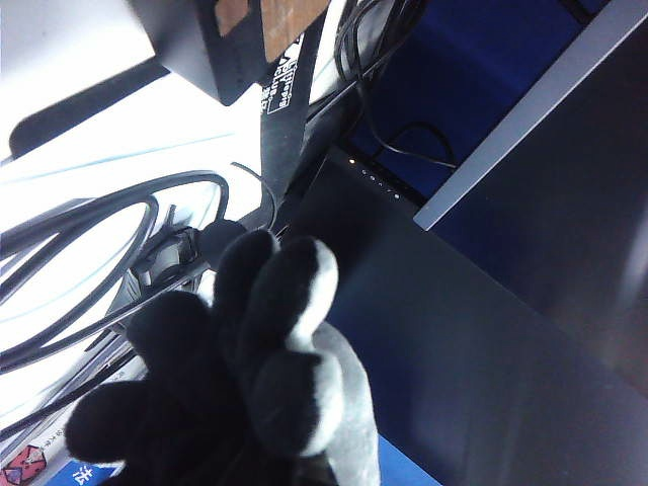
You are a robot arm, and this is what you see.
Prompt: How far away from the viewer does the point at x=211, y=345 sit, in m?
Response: The camera is 0.11 m from the point at x=211, y=345.

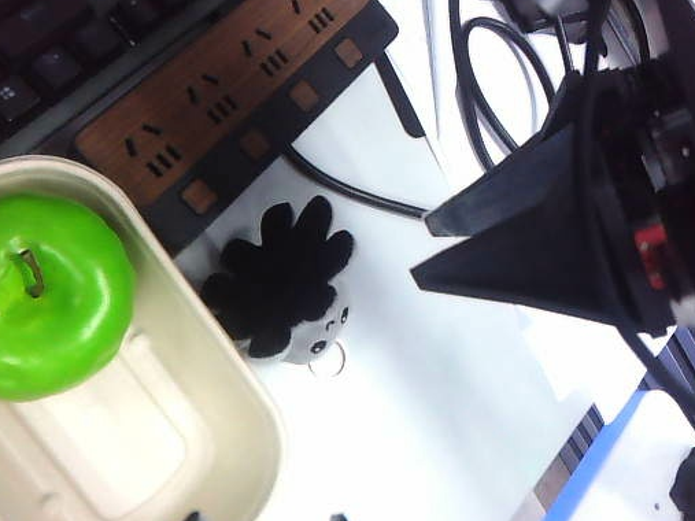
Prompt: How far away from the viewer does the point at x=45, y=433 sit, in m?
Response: The camera is 0.27 m from the point at x=45, y=433.

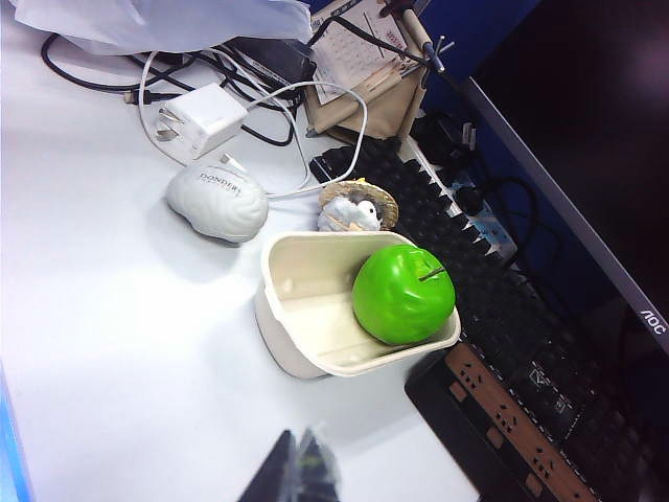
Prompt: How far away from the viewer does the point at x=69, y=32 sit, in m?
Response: The camera is 0.38 m from the point at x=69, y=32.

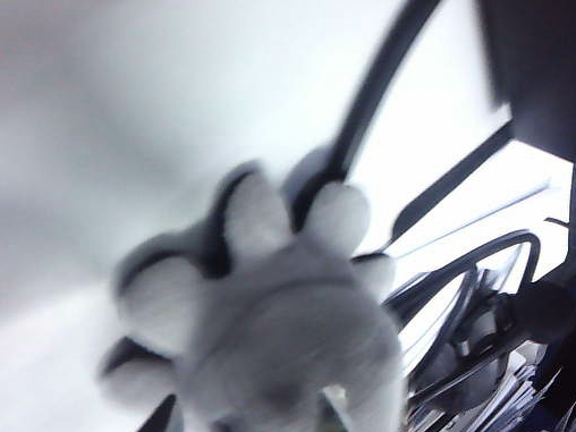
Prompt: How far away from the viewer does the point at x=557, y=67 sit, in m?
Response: The camera is 0.15 m from the point at x=557, y=67.

